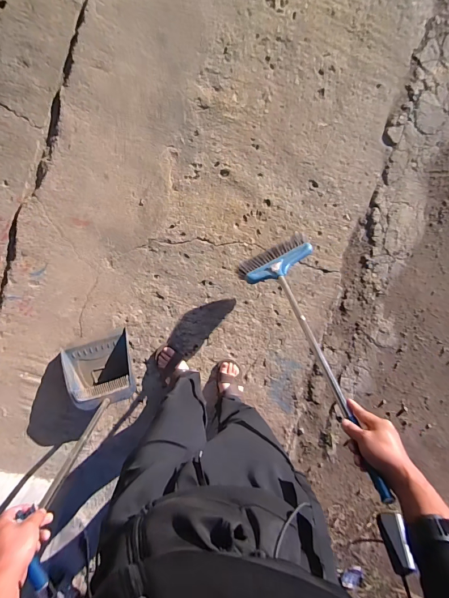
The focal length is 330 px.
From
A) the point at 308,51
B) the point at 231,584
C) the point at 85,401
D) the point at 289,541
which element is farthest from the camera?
the point at 308,51

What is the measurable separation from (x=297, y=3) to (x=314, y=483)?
6.870 feet

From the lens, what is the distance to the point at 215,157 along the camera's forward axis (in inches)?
53.19

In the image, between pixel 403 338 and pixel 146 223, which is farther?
pixel 403 338

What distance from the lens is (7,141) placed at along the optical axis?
49.77 inches

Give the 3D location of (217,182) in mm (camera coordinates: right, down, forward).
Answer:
(-29, -483, 1363)

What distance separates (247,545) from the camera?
1.437ft

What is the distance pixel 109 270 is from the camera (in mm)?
1307

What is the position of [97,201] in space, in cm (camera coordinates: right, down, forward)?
(-49.0, -37.6, 127.8)

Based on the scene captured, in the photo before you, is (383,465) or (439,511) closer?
(439,511)

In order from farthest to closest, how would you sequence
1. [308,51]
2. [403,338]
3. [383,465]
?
[403,338] > [308,51] > [383,465]

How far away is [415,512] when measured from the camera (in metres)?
0.485

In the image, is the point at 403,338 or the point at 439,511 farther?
the point at 403,338

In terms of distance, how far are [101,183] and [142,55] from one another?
0.521 metres

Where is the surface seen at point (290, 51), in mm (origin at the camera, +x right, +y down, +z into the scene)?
(274, -1030, 1372)

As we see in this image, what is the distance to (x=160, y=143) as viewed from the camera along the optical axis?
1.312 metres

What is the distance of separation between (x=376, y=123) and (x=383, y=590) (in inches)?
85.50

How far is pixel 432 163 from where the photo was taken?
1528 millimetres

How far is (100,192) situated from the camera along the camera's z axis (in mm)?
1277

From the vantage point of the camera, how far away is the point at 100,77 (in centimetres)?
125.7

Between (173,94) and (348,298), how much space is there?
1.137 m

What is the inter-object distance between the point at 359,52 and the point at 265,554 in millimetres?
1806

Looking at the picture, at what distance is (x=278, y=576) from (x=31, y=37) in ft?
5.708
